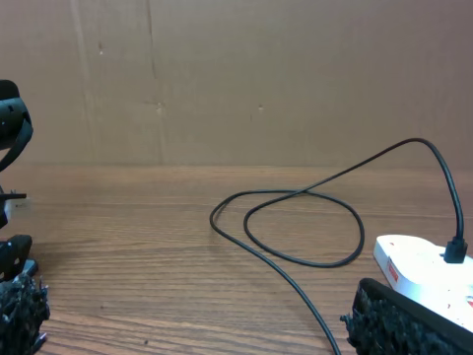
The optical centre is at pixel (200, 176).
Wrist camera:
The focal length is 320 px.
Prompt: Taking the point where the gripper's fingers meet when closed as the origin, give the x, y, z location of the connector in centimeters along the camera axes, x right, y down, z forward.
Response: (24.0, 3.0, 20.0)

